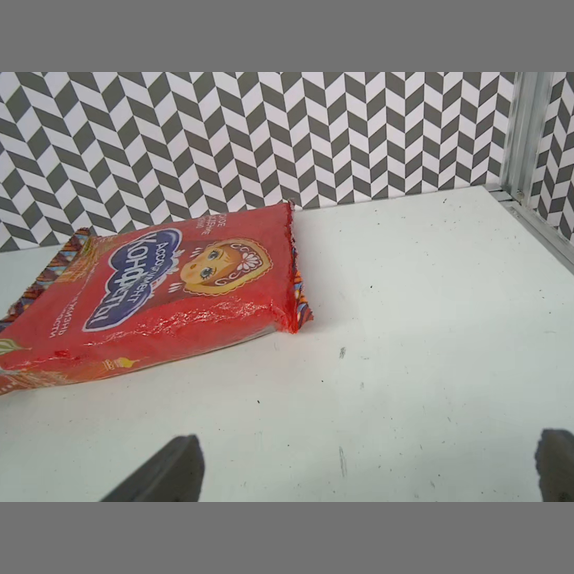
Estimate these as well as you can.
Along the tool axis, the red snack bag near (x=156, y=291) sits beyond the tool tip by 0.159 m.
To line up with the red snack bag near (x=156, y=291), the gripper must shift left.
